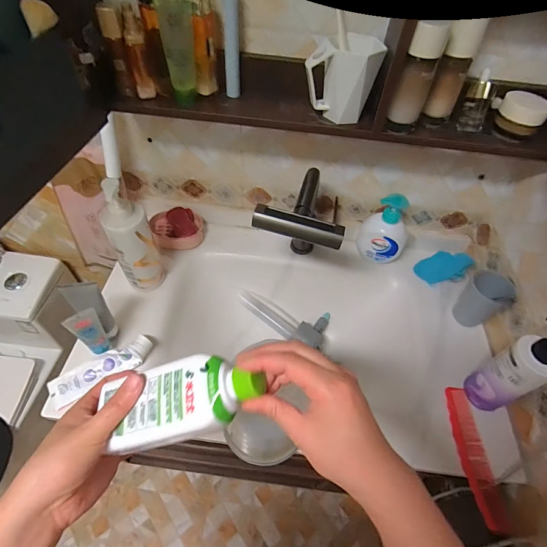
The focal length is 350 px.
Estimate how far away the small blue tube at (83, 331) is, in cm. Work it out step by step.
Opposite edges: (77, 313), (98, 354)
Physical size ≈ 7.9 cm
Size in pixels = √((98 − 77)² + (354 − 313)²) = 46 px
Depth = focal length × physical size / size in pixels = 350 × 7.9 / 46 = 60.1 cm
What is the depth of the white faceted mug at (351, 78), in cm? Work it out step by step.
Opposite edges: (366, 34), (329, 121)
Physical size ≈ 14.4 cm
Size in pixels = √((366 − 329)² + (121 − 34)²) = 95 px
Depth = focal length × physical size / size in pixels = 350 × 14.4 / 95 = 53.1 cm
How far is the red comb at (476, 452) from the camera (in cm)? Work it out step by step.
Opposite edges: (448, 387), (501, 535)
Physical size ≈ 25.8 cm
Size in pixels = √((501 − 448)² + (535 − 387)²) = 157 px
Depth = focal length × physical size / size in pixels = 350 × 25.8 / 157 = 57.5 cm
